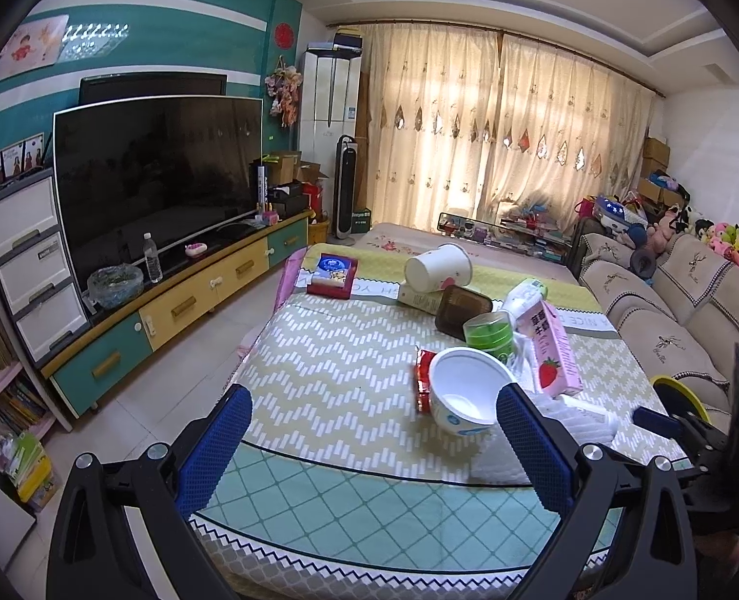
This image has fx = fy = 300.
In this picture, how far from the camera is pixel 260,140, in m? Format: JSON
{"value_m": 1.877}
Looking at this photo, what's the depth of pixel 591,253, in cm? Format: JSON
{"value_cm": 186.6}
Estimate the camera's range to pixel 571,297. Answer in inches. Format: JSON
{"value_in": 20.7}
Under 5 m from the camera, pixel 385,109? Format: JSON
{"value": true}
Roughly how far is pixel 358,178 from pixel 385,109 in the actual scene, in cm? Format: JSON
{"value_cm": 79.1}
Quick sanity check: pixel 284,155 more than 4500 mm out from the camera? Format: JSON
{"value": false}
